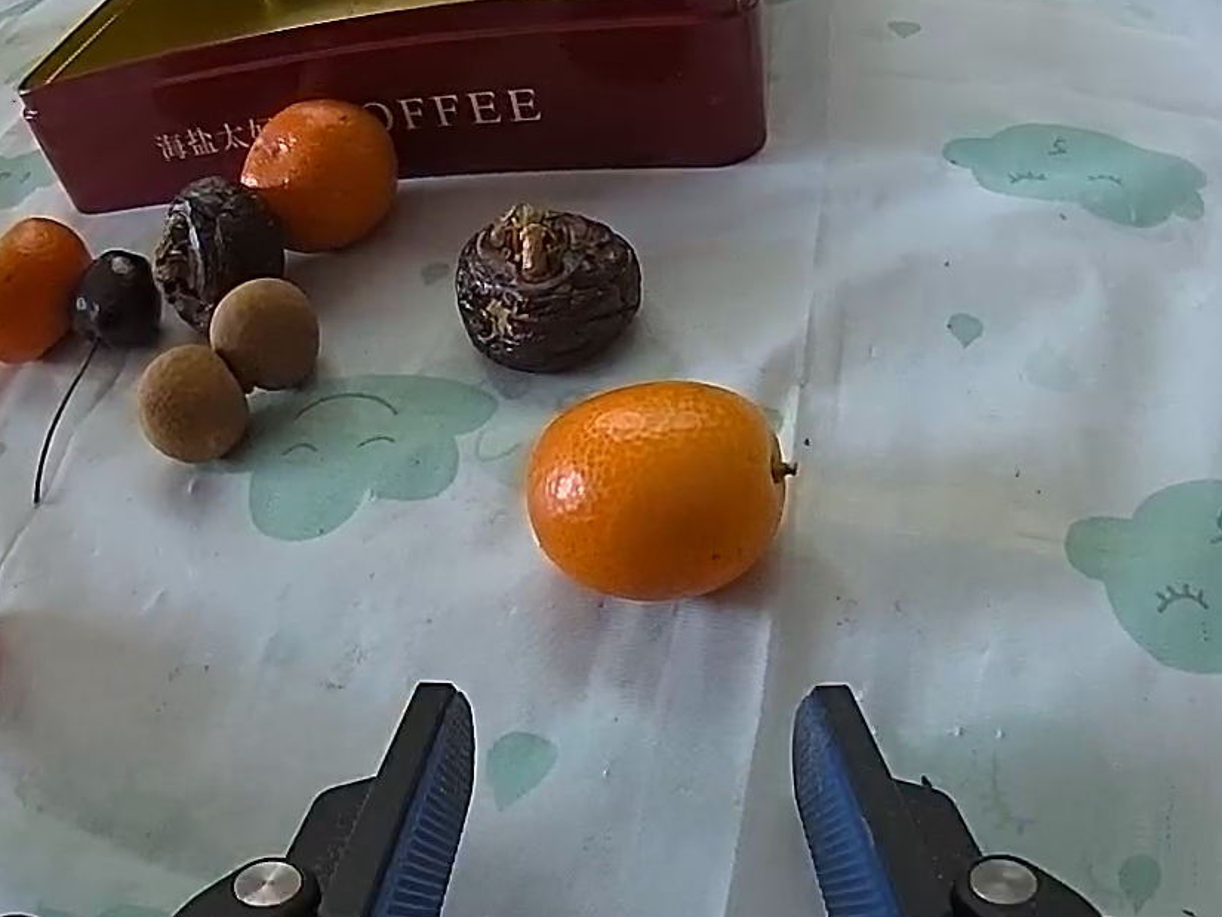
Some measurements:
Q1. Which appears later when sweeping across the photo from left to right, the dark purple fruit seen at <113, 295> or the small oval orange citrus fruit seen at <655, 489>?
A1. The small oval orange citrus fruit

Q2. If I put my fingers on the right side of the dark purple fruit seen at <113, 295>, from the camera's view, are they between the dark purple fruit seen at <113, 295> and the small oval orange citrus fruit seen at <655, 489>?
A2. Yes

Q3. Pulled directly away from the camera, would the dark purple fruit seen at <113, 295> lead the way ahead of the small oval orange citrus fruit seen at <655, 489>?
A3. Yes

Q4. In pixel coordinates with the origin at the top-left and y increasing downward, which has the smaller y value: the dark purple fruit seen at <113, 295> or the small oval orange citrus fruit seen at <655, 489>?
A4. The dark purple fruit

